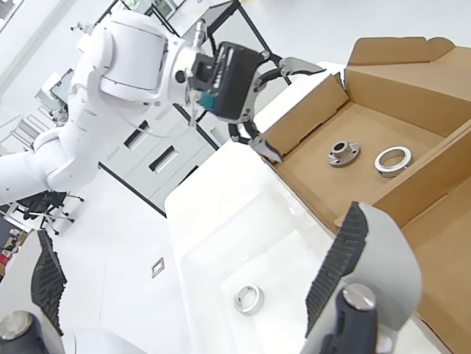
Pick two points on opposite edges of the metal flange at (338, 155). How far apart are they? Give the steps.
True size: about 5.5 cm
Edge pixels: (327, 159), (359, 148)
Size in the image = sqrt((359 - 327)^2 + (159 - 148)^2) = 34 px
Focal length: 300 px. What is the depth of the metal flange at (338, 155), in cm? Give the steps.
Depth = focal length * true size / size in the image = 300 * 5.5 / 34 = 48.5 cm
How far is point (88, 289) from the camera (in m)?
2.737
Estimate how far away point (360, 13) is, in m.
2.140
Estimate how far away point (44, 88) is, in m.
5.117
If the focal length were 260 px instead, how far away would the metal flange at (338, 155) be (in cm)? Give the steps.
Depth = focal length * true size / size in the image = 260 * 5.5 / 34 = 42.1 cm
